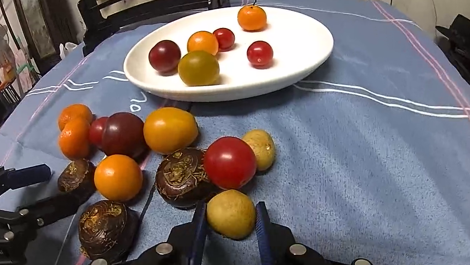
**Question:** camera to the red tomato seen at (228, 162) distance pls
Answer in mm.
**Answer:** Approx. 116 mm

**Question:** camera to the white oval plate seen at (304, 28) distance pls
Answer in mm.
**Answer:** Approx. 255 mm

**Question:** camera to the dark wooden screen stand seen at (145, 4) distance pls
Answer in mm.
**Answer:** Approx. 382 mm

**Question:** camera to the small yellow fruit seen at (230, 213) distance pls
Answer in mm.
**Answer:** Approx. 110 mm

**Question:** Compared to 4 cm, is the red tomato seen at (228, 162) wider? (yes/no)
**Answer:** No

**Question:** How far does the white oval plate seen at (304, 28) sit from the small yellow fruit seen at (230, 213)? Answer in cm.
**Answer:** Approx. 27.0 cm

